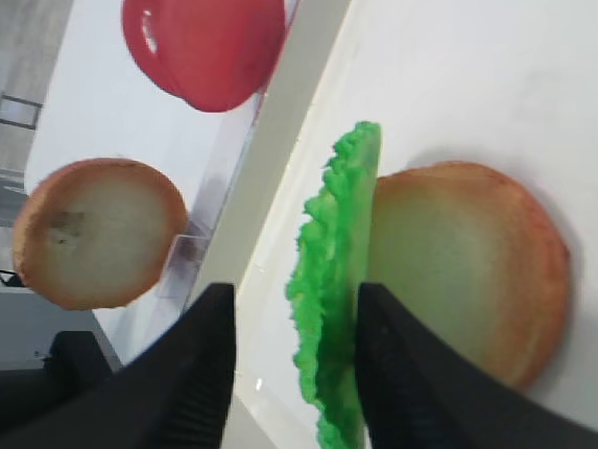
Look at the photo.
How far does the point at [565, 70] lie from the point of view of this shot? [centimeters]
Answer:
17.0 centimeters.
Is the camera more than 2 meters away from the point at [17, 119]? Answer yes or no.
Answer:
Yes.
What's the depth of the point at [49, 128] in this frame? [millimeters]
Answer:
615 millimeters.
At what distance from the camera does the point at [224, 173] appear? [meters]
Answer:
0.319 meters.
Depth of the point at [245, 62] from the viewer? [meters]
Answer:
0.268 meters.
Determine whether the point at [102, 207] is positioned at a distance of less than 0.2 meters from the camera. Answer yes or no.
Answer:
No.
